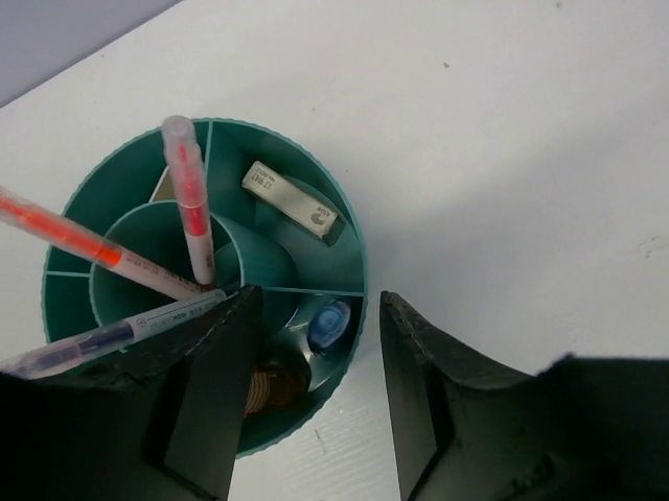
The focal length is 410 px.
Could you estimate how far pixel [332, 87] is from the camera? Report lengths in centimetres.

27.7 centimetres, roughly.

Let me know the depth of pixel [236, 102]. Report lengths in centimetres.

About 28.5 centimetres from the camera.

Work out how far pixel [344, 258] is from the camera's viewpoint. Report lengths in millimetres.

That's 228 millimetres.

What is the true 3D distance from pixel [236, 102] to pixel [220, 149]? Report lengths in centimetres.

It's about 11.8 centimetres.

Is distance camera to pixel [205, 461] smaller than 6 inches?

Yes

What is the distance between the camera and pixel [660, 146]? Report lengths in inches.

It's about 9.6 inches away.

